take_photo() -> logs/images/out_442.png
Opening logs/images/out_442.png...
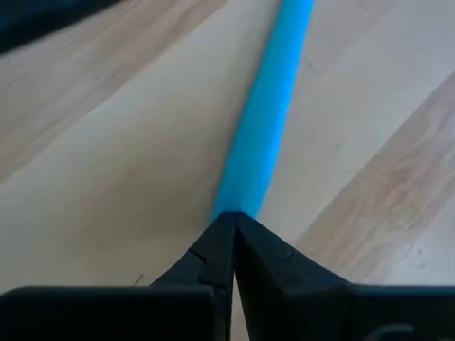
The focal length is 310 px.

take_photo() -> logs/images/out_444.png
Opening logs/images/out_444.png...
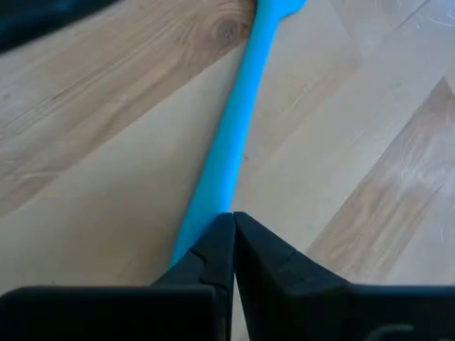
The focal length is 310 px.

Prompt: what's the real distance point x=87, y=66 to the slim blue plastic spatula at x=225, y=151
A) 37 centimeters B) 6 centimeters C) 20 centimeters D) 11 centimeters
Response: B

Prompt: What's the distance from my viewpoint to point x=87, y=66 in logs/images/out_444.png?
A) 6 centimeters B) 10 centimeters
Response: B

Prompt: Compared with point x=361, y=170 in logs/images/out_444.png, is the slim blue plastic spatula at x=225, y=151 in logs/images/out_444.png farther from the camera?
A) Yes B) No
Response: B

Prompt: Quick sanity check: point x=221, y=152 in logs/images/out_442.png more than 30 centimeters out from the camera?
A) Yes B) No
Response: B

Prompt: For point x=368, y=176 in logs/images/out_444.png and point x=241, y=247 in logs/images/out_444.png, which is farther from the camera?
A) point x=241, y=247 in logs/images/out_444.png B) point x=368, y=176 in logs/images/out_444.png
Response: B

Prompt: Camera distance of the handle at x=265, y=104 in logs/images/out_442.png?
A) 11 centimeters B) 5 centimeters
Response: A

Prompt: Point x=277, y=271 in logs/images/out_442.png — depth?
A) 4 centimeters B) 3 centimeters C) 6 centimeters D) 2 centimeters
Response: C

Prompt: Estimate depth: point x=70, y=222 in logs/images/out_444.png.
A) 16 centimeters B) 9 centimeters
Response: B

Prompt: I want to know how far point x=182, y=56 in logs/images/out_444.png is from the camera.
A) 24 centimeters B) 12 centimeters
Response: B

